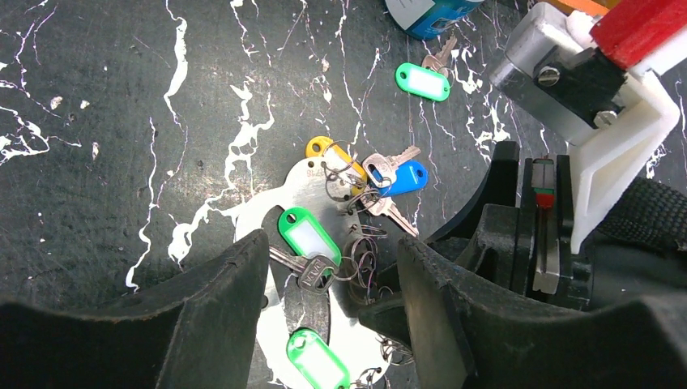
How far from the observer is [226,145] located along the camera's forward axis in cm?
20.6

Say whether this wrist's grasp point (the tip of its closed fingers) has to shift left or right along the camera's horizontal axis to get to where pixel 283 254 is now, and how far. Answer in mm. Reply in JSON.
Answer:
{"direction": "left", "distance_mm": 30}

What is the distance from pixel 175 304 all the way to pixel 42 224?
0.143 m

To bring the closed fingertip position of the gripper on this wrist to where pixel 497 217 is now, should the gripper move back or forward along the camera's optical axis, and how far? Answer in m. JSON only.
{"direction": "back", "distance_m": 0.024}

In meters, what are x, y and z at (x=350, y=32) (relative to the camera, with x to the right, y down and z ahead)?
(0.010, -0.119, 0.252)

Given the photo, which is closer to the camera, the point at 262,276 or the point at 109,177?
the point at 262,276

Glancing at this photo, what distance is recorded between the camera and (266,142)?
8.52 inches

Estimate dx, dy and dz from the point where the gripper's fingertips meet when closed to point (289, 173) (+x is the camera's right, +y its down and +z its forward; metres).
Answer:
(-0.027, -0.033, 0.071)

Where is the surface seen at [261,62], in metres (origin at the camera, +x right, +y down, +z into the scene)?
(-0.048, -0.085, 0.221)

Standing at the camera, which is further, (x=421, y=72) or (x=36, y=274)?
(x=421, y=72)

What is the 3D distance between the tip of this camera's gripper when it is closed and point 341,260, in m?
0.080

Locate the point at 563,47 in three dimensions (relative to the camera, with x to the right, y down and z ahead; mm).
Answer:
(65, -43, 99)

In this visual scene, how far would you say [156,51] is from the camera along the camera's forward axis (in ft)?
0.642

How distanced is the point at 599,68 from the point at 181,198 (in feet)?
0.619

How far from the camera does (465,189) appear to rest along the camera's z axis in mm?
281

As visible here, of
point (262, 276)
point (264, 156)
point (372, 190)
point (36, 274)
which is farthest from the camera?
point (372, 190)

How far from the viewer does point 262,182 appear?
0.698 feet

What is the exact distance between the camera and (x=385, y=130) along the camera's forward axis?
25.5 centimetres

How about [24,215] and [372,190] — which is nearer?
[24,215]

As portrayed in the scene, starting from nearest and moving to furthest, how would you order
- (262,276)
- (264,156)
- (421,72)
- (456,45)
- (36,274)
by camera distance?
(262,276) < (36,274) < (264,156) < (421,72) < (456,45)

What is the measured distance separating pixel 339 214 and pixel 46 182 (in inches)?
6.22

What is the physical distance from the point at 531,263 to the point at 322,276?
5.12 inches

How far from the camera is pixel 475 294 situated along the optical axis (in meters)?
0.080

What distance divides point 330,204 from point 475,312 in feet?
0.548

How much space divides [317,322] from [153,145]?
140 mm

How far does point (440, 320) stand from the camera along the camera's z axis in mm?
89

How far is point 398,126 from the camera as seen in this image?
0.260 meters
